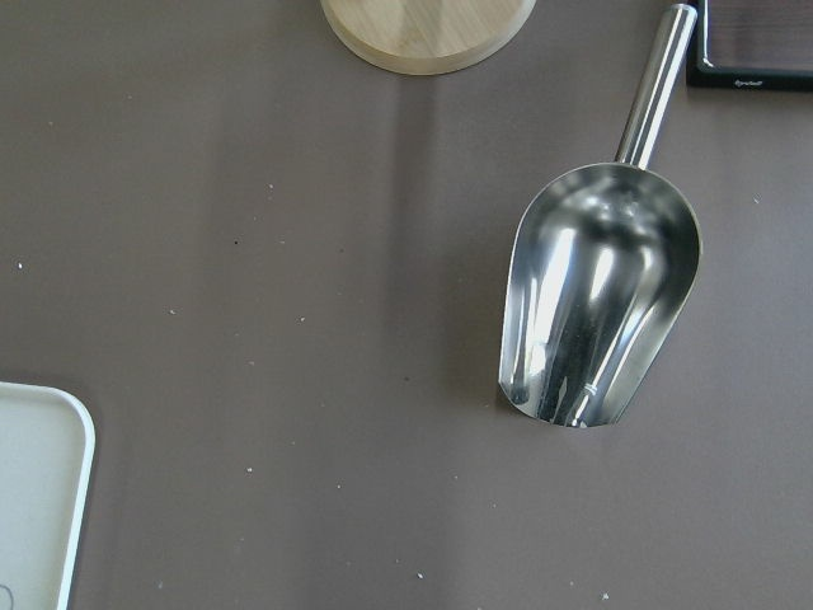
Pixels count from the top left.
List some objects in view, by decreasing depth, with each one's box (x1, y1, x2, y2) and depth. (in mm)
1. round wooden board: [321, 0, 536, 75]; 382 mm
2. white plastic tray: [0, 383, 95, 610]; 368 mm
3. black digital scale: [687, 0, 813, 90]; 362 mm
4. metal scoop: [499, 5, 701, 427]; 332 mm

